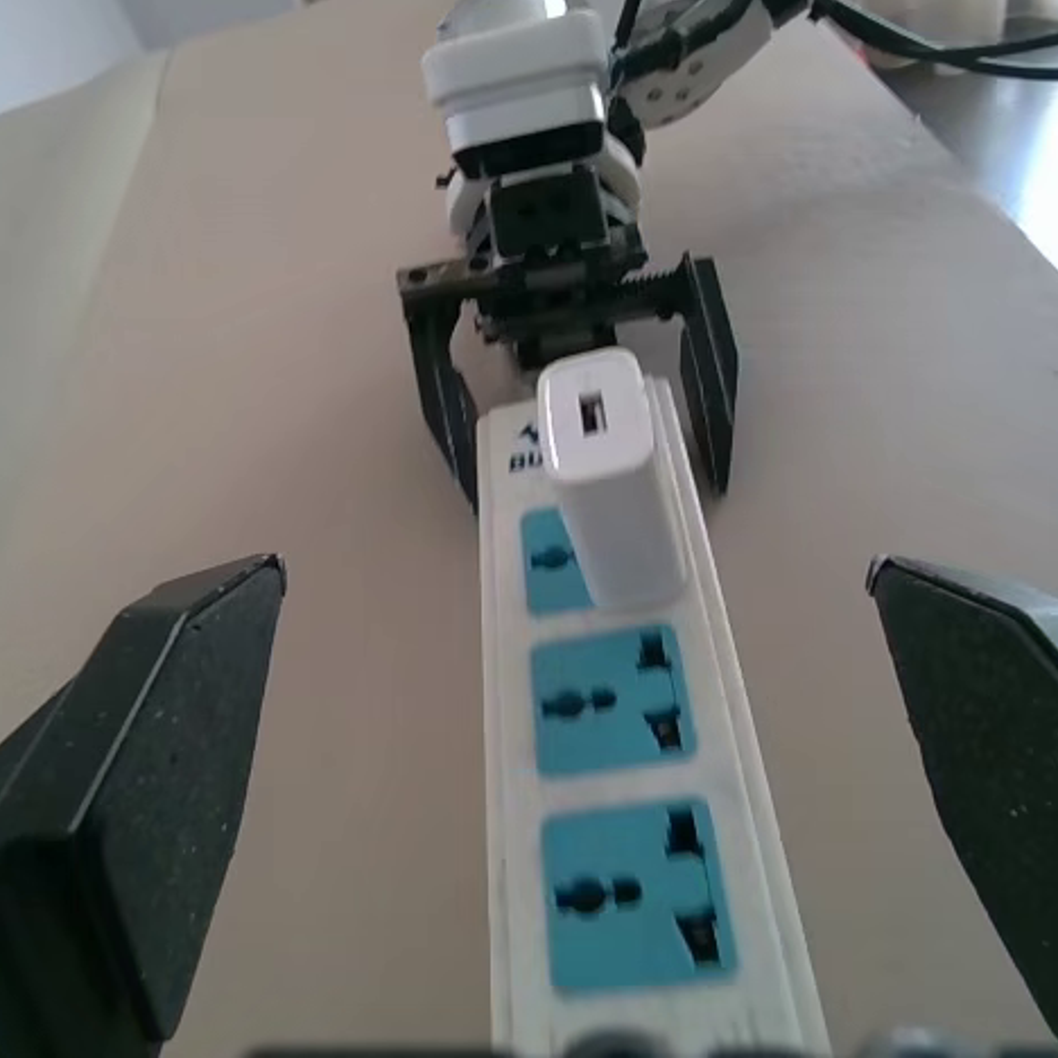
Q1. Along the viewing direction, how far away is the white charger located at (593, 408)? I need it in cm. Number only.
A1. 19.1

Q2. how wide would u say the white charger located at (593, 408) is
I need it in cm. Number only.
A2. 2.1

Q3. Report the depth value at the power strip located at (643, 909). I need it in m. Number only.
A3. 0.163

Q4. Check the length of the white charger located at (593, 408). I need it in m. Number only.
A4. 0.059

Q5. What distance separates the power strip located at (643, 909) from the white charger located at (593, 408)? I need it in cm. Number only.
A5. 10.0

